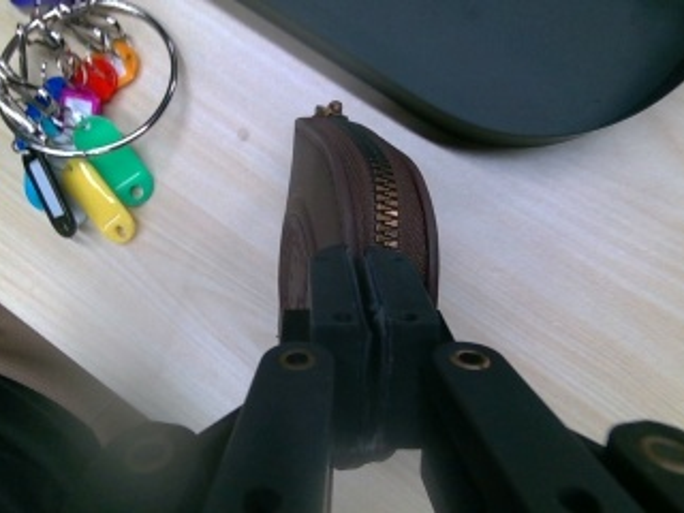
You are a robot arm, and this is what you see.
### Find a brown zippered pouch and give the pixel.
column 358, row 208

### Point to the tabletop, then give the depth in centimetres.
column 612, row 281, 21.3 centimetres

